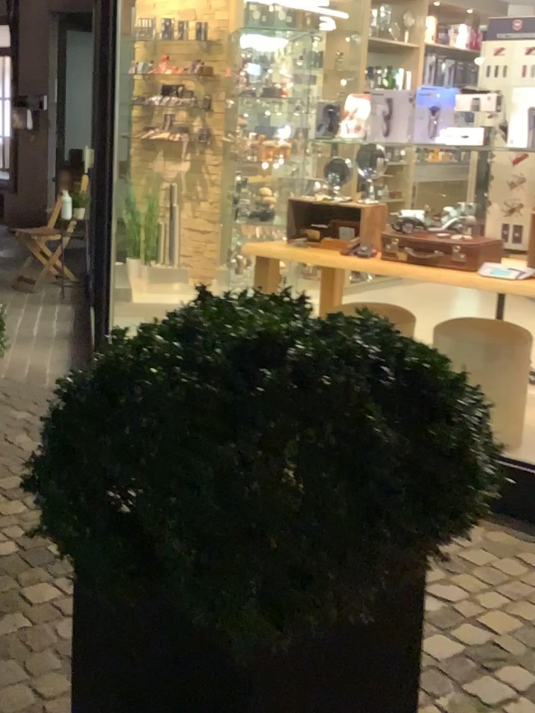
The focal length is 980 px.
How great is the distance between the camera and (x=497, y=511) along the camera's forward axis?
3331 mm

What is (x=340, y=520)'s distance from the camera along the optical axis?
59.7 inches

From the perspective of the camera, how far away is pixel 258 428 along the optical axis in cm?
154

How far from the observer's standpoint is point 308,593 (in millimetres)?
1523

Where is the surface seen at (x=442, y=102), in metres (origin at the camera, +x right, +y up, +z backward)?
(0.81, 1.17, -4.49)

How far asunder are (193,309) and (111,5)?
9.66 feet

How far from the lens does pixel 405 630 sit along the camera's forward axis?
1.94 metres

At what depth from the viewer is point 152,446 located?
5.12ft

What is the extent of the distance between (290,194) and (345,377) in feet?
10.5

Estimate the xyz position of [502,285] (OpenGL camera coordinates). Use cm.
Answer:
(92, 28, -389)

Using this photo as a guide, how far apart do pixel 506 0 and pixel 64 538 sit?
3.84m

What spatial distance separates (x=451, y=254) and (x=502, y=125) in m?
0.68

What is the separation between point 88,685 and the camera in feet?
6.57

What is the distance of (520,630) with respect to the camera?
2.67 metres

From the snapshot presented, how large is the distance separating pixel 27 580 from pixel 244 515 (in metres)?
1.46

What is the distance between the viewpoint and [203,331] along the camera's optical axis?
1.75 m

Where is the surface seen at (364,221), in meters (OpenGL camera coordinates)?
(0.44, 0.62, -4.50)
